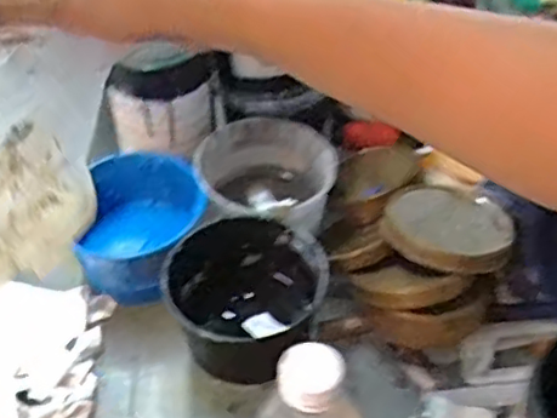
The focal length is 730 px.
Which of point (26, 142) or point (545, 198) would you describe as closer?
point (545, 198)

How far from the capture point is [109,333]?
0.626 meters

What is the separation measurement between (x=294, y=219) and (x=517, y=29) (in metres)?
0.319

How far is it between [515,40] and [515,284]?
1.118 feet

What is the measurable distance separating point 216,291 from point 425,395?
0.193 m

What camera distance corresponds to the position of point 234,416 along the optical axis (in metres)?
0.570

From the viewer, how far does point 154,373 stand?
60.3 centimetres

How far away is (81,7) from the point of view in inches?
13.08

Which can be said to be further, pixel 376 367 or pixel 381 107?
pixel 376 367

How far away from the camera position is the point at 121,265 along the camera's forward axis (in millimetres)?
611

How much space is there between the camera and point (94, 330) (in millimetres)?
611

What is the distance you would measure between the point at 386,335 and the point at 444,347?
46 millimetres

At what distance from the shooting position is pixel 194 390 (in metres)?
0.590

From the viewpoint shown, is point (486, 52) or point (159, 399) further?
point (159, 399)

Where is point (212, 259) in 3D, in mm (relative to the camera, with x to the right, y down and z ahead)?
(-57, 44, 636)

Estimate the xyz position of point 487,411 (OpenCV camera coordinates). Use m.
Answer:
(0.153, 0.148, 0.548)

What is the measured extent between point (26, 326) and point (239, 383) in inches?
7.20

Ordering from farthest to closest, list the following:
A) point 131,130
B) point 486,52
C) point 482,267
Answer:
1. point 131,130
2. point 482,267
3. point 486,52

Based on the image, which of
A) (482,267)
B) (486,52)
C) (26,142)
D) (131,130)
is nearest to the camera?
(486,52)

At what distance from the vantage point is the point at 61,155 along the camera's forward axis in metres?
0.394

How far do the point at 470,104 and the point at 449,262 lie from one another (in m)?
0.251

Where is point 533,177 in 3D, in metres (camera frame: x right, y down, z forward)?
(0.116, -0.014, 0.334)

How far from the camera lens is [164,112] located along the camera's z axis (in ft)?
2.190
